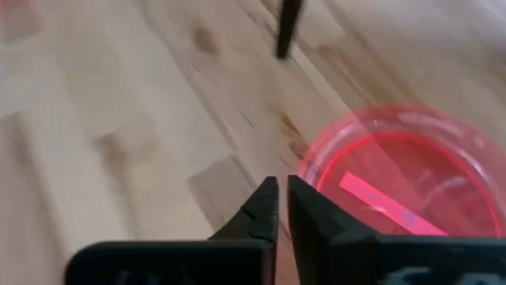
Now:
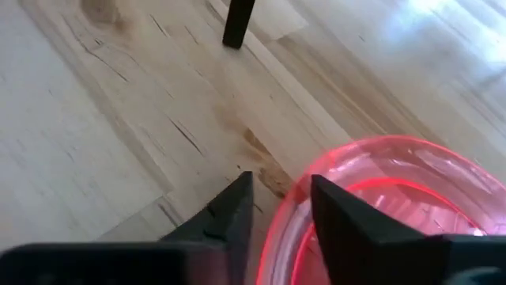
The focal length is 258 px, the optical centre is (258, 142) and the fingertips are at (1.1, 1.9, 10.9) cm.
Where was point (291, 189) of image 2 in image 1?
[307, 155]
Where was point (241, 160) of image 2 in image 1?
[279, 135]
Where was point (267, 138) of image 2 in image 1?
[297, 121]
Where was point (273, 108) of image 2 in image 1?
[304, 100]
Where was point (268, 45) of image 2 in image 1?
[309, 54]
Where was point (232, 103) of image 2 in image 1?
[278, 99]
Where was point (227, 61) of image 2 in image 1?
[277, 69]
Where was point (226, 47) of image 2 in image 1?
[277, 58]
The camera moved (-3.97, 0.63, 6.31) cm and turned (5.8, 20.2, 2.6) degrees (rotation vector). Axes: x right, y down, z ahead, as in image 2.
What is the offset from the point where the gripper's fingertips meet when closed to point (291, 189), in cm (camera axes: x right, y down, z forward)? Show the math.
In image 1: (307, 155)
Lens distortion: small
Without the rotation = (307, 155) rotated by (-5.8, -20.2, -2.6) degrees = (216, 181)
Disparity in x = 216 - 291 = -75 px
Pixels from centre = 216 - 258 = -42 px
Depth = (focal length * move right - pixels from centre * move ahead) / disparity = (258 * (-3.97) - (-42) * 6.31) / (-75) = (-1024.26 - (-265.02)) / (-75) = -759.24 / (-75) = 10.1 cm
Right of the camera = (x - centre x) * depth / focal length = (291 - 258) * 10.1 / 258 = 1.3 cm
Down from the camera = (y - centre y) * depth / focal length = (189 - 142) * 10.1 / 258 = 1.8 cm
Offset = (right, down, depth) - fingertips = (1.3, 1.8, 10.1) - (1.1, 1.9, 10.9) = (0.2, -0.1, -0.8) cm
Between the fingers? yes
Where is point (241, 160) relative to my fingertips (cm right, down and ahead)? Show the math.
In image 1: (279, 135)
Lens distortion: small
Without the rotation = (279, 135) rotated by (-5.8, -20.2, -2.6) degrees = (186, 163)
Disparity in x = 186 - 241 = -55 px
Pixels from centre = 186 - 258 = -72 px
Depth = (focal length * move right - pixels from centre * move ahead) / disparity = (258 * (-3.97) - (-72) * 6.31) / (-55) = (-1024.26 - (-454.32)) / (-55) = -569.94 / (-55) = 10.4 cm
Right of the camera = (x - centre x) * depth / focal length = (241 - 258) * 10.4 / 258 = -0.7 cm
Down from the camera = (y - centre y) * depth / focal length = (160 - 142) * 10.4 / 258 = 0.7 cm
Offset = (right, down, depth) - fingertips = (-0.7, 0.7, 10.4) - (1.1, 1.9, 10.9) = (-1.8, -1.2, -0.5) cm
Between the fingers? maybe
